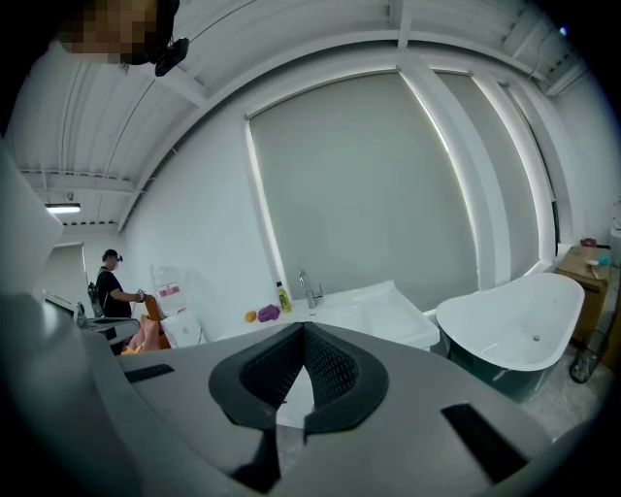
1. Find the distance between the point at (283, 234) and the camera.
1103 millimetres
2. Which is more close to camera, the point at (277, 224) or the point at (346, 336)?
the point at (346, 336)
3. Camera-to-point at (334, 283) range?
1043 millimetres
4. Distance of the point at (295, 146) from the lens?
1028 millimetres
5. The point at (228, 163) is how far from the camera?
1027 millimetres
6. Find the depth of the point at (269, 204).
1112 millimetres
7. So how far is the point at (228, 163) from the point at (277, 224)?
673 millimetres
